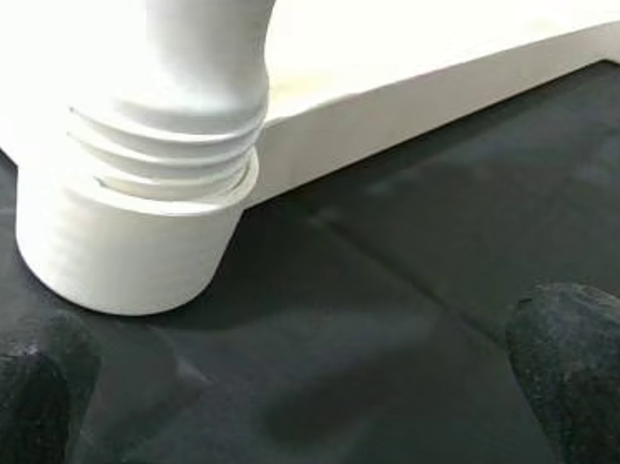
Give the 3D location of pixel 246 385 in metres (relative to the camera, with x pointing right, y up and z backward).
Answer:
(-0.015, -0.038, -0.165)

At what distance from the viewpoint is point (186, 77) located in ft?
0.40

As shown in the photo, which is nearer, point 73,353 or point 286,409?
point 73,353

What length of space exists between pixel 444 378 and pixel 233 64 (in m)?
0.11

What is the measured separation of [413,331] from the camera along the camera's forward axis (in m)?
0.21

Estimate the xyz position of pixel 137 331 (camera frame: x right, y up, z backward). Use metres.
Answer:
(-0.042, -0.025, -0.164)

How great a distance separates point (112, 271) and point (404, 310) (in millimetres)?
98

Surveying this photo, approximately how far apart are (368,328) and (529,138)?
0.686 ft

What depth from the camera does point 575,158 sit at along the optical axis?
367mm

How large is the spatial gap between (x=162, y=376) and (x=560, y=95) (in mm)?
363

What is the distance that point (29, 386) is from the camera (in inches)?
3.03

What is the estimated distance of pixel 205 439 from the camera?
149 millimetres

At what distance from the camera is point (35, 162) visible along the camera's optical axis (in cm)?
14.2

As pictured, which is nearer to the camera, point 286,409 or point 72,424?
point 72,424

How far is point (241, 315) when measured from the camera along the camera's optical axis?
0.601 feet

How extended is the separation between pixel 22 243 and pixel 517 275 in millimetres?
175

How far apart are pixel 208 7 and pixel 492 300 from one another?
157 mm

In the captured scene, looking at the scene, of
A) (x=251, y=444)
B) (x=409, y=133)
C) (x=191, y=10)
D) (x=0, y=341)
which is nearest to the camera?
(x=0, y=341)

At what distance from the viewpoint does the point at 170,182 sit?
13.5 centimetres

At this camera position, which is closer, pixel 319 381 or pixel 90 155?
pixel 90 155

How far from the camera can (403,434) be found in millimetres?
172

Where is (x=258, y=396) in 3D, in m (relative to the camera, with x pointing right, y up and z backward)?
(-0.012, -0.040, -0.164)

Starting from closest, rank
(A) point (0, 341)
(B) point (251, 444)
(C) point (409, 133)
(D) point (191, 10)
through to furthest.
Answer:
(A) point (0, 341), (D) point (191, 10), (B) point (251, 444), (C) point (409, 133)
